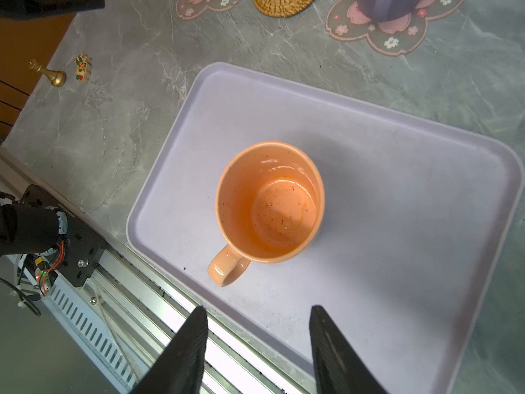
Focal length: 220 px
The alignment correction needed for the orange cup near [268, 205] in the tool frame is 1.0 cm to the right and 3.9 cm down.
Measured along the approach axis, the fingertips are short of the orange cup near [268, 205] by 16.1 cm.
